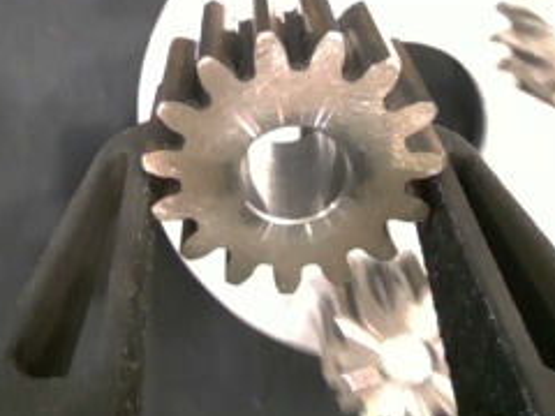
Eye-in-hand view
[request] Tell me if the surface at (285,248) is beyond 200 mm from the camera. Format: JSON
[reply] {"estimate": false}
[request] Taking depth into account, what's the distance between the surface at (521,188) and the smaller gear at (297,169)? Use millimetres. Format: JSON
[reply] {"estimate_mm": 114}
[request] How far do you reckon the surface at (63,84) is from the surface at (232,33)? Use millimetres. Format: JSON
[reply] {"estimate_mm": 109}
